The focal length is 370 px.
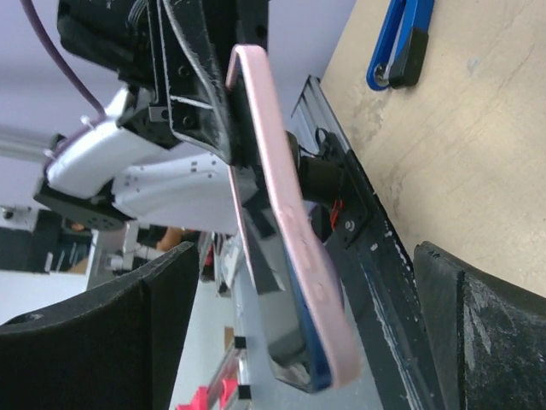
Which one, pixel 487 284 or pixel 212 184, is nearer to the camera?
pixel 487 284

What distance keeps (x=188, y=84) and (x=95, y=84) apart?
53.2 cm

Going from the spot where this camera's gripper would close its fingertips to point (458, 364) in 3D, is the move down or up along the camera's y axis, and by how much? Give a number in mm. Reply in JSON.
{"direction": "down", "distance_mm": 28}

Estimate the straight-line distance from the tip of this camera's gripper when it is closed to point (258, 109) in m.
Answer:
0.059

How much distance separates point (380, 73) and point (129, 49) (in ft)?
0.954

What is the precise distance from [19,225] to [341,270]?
1.050 meters

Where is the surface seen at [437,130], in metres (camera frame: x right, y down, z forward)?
(0.170, -0.077, 0.368)

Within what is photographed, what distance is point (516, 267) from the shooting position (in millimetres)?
261

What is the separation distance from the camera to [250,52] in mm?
162

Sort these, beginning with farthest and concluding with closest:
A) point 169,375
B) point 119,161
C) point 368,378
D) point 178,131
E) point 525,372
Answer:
1. point 119,161
2. point 368,378
3. point 178,131
4. point 169,375
5. point 525,372

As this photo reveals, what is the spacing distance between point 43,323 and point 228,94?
0.459ft

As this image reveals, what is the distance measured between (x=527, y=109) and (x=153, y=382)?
0.314 meters

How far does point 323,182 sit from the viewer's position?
1.653ft

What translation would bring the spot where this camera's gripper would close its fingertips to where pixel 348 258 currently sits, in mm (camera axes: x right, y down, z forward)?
(86, 52, 329)

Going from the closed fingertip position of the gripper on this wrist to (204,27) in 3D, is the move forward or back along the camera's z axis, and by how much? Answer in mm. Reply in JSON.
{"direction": "forward", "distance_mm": 54}

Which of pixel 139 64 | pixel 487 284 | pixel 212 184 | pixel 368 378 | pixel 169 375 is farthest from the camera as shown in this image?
pixel 212 184

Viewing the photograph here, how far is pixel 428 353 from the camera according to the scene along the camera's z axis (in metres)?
0.326

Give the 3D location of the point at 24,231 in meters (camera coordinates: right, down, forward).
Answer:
(-0.720, 0.079, 1.147)

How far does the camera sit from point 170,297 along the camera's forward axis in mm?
120

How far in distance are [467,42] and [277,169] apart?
31.4 centimetres

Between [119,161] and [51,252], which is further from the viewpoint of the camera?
[51,252]

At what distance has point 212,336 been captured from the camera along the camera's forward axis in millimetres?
2791

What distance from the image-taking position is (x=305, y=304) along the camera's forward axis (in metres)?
0.127

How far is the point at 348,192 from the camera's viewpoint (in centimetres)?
50.0

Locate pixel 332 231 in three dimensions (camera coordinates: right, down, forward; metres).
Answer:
(0.087, 0.038, 0.533)

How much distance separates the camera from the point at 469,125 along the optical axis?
329 millimetres
